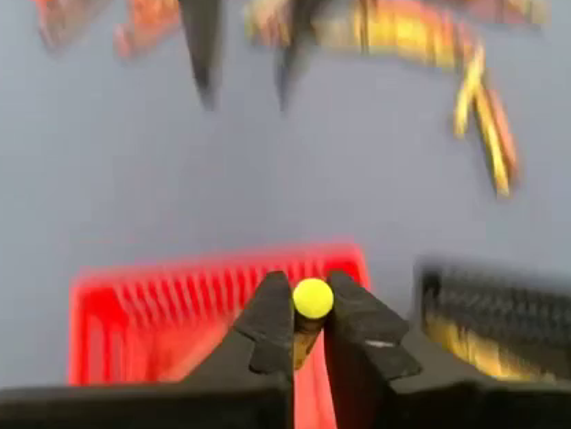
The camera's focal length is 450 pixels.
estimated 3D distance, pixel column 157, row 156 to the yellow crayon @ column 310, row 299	26.4 cm
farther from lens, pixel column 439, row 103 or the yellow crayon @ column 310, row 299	Pixel column 439, row 103
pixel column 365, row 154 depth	34.2 cm
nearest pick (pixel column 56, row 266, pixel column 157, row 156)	Pixel column 56, row 266
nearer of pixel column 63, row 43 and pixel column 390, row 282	Pixel column 390, row 282
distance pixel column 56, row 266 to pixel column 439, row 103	31.3 cm
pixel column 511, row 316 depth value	26.8 cm
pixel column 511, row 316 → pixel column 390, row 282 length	7.2 cm
